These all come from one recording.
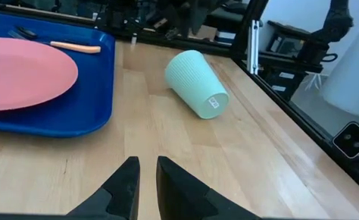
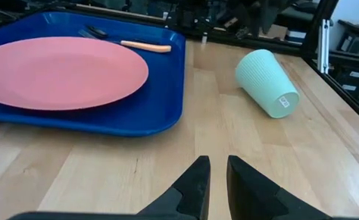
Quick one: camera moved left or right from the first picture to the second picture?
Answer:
left
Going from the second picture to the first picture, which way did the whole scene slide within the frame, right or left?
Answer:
left
